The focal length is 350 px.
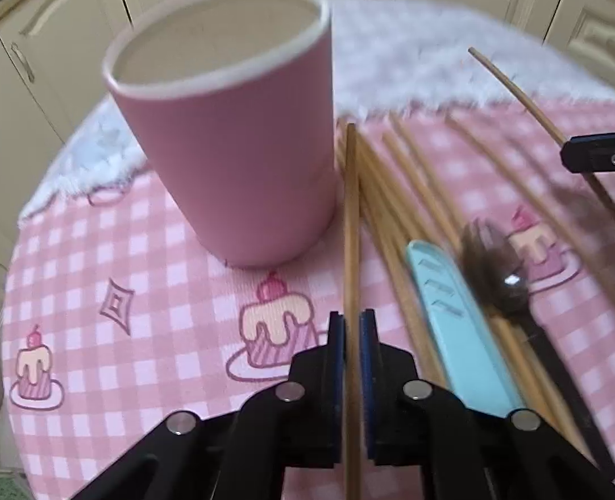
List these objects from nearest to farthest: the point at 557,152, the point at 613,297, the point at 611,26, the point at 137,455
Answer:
the point at 137,455, the point at 613,297, the point at 557,152, the point at 611,26

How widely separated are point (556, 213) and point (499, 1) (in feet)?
2.016

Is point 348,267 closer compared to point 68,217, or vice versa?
point 348,267

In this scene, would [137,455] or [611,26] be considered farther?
[611,26]

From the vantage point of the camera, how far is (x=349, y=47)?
0.254 metres

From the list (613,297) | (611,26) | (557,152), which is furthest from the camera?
(611,26)

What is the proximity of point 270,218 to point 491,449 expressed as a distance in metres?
0.112

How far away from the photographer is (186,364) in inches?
6.15

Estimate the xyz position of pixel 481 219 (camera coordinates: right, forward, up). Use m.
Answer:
(0.097, 0.178, 0.017)

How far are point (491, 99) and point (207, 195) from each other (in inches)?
8.56

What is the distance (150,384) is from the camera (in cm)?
15.2

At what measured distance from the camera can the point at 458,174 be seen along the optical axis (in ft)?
0.631

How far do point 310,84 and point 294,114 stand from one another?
10 millimetres

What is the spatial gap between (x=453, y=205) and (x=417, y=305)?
0.205 ft

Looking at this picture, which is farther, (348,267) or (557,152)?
(557,152)

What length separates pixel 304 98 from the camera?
10.1 centimetres

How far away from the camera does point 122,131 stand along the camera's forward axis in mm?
232

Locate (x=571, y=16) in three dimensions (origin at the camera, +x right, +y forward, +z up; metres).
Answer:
(0.513, 0.428, 0.469)

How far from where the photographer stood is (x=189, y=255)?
18.2 centimetres

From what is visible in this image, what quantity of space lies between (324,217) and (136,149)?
14.7 cm

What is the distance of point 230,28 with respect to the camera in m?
0.123

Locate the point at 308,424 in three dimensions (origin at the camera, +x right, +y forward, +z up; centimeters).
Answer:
(-0.1, 7.4, -4.0)

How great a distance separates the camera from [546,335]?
0.457 ft
